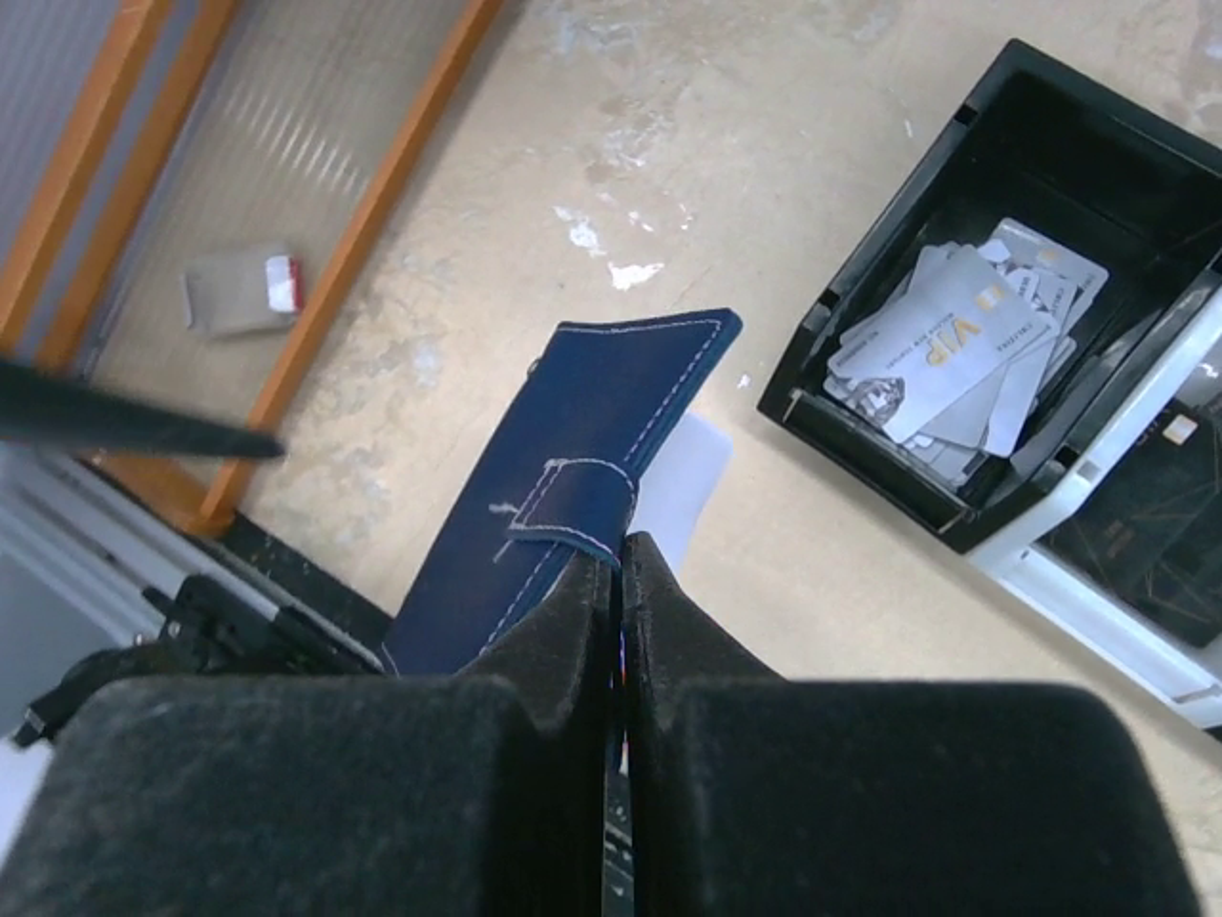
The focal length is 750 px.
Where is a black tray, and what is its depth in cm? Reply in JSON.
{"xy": [1045, 151], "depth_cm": 33.5}
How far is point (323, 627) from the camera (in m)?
0.481
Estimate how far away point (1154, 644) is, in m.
0.318
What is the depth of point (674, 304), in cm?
41.3
